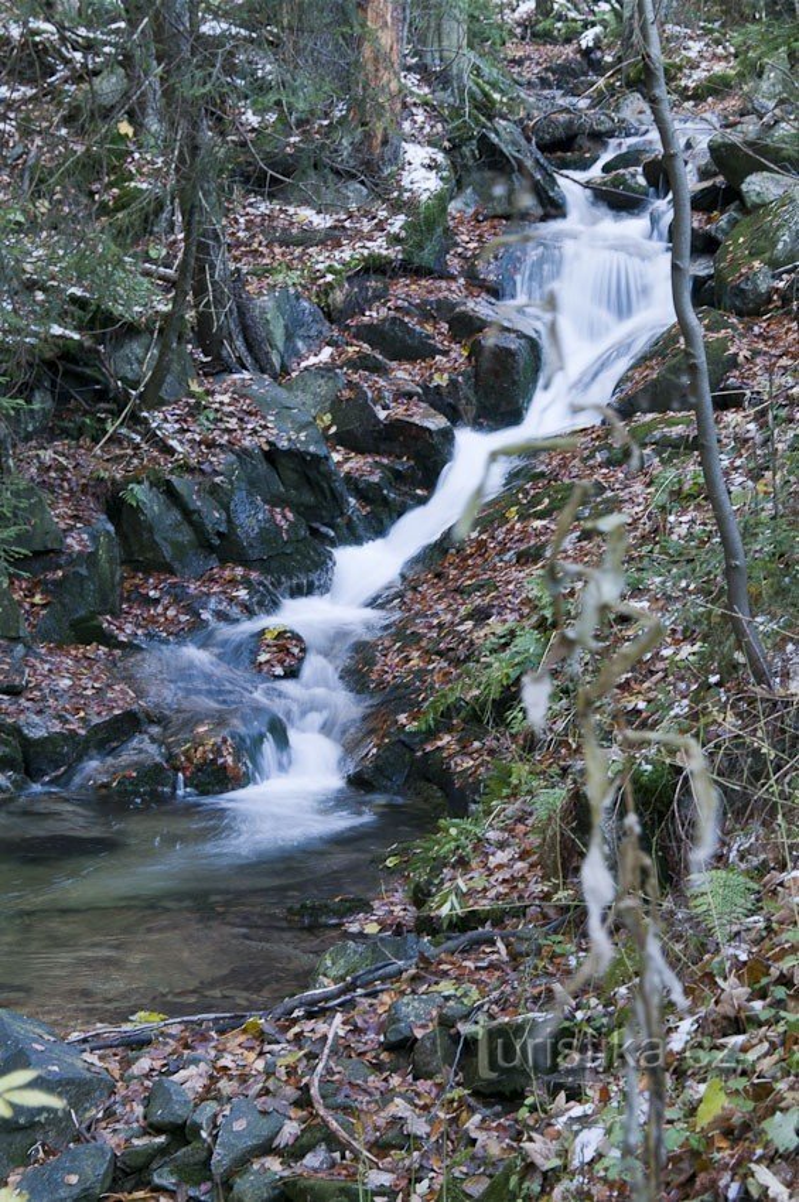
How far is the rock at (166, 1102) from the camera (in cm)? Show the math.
Edge pixels: (167, 1077), (167, 1132)
Real size ≈ 20.7 cm
Size in pixels = 1132 - 1077 = 55 px
Focal length ≈ 1060 px
Distance from the camera = focal length * real size / size in pixels = 1060 * 20.7 / 55 = 398.9 cm
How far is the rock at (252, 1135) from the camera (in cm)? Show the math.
Edge pixels: (252, 1100), (216, 1181)
Real size ≈ 31.8 cm
Size in pixels = sqrt((252 - 216)^2 + (1181 - 1100)^2) = 89 px
Distance from the camera = focal length * real size / size in pixels = 1060 * 31.8 / 89 = 378.7 cm
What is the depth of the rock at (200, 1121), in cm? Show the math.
Edge pixels: (208, 1100), (197, 1140)
Real size ≈ 15.6 cm
Size in pixels = sqrt((208 - 197)^2 + (1140 - 1100)^2) = 41 px
Distance from the camera = focal length * real size / size in pixels = 1060 * 15.6 / 41 = 403.3 cm
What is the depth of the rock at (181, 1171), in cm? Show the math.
Edge pixels: (150, 1175), (210, 1175)
Real size ≈ 21.2 cm
Size in pixels = 210 - 150 = 60 px
Distance from the camera = focal length * real size / size in pixels = 1060 * 21.2 / 60 = 374.5 cm
